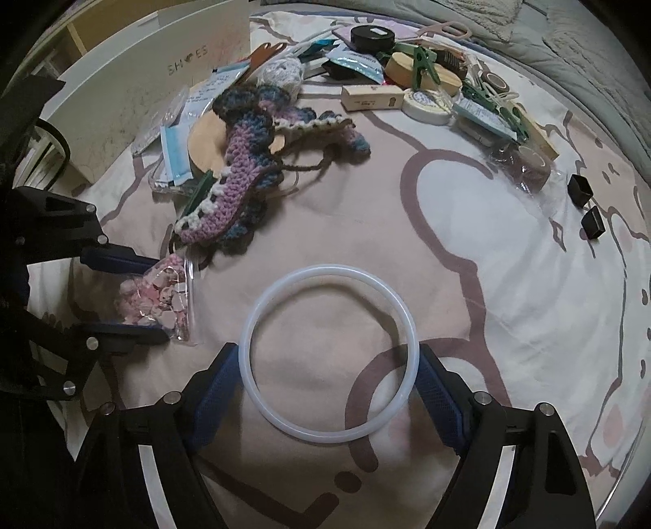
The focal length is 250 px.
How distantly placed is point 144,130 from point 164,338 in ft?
0.69

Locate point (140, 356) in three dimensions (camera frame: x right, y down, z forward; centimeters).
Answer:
(-11.2, 4.9, 11.5)

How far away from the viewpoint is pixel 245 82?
185mm

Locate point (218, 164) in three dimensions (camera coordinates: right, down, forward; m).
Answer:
(-0.065, -0.066, 0.131)

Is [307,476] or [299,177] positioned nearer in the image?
[307,476]

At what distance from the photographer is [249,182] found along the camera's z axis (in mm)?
124

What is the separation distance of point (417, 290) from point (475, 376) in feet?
0.20

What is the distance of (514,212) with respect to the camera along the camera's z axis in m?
0.15

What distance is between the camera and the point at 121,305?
0.393ft

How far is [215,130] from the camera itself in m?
0.13

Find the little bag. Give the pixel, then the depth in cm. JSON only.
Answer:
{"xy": [162, 297], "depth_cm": 12.4}

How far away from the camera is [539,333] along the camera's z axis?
0.12 meters

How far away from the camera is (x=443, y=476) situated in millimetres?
96

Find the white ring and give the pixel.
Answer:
[330,354]

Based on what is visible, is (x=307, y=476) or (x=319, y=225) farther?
(x=319, y=225)

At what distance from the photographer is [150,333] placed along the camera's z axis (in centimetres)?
10.9

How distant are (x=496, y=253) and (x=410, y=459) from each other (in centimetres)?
13.4

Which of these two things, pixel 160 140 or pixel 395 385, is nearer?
pixel 395 385

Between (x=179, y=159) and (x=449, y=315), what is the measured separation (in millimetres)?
201
